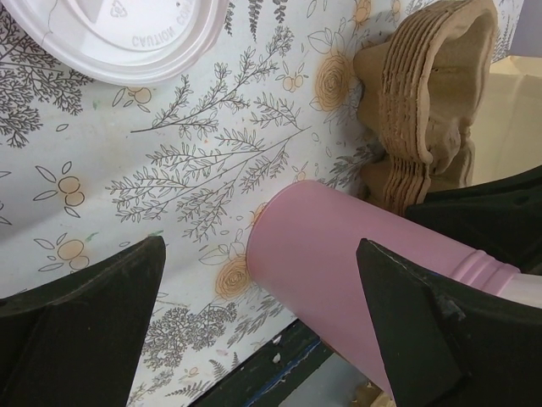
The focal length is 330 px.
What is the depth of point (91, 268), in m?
0.103
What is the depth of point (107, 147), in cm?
16.9
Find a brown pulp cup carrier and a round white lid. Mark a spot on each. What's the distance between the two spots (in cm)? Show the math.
Brown pulp cup carrier: pixel (424, 78), depth ≈ 20.8 cm
Round white lid: pixel (127, 42), depth ≈ 14.6 cm
Offset in the image plane ≈ 16.2 cm
Depth offset = 20.8 − 14.6 = 6.2 cm
Total distance = √(offset in the image plane² + depth offset²) = √(16.2² + 6.2²) = 17.3 cm
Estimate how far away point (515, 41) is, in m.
0.454
